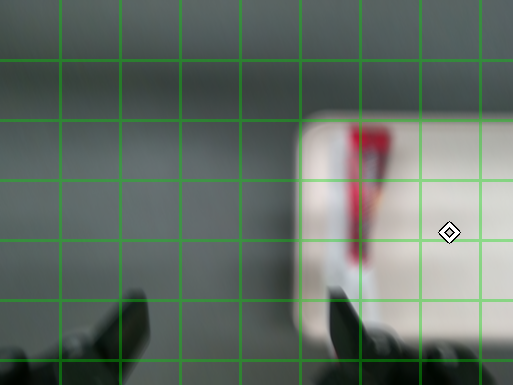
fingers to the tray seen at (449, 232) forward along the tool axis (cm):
21
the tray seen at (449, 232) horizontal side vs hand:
right
